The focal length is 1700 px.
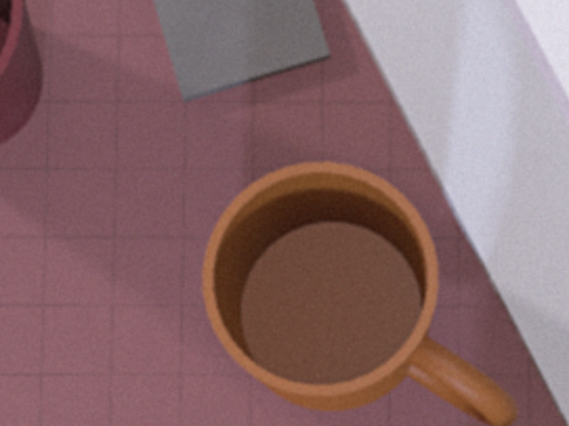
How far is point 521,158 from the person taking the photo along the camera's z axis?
1.884 ft

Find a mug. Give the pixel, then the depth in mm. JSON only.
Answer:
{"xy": [334, 294], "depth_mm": 579}

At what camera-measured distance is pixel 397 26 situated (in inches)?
23.00

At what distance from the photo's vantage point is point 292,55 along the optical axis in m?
0.591

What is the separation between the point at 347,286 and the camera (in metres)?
0.579

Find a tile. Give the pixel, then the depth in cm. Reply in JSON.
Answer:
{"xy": [236, 7], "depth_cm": 59.5}

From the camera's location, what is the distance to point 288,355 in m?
0.576

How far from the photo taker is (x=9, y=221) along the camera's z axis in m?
0.594

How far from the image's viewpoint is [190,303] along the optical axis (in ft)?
1.921
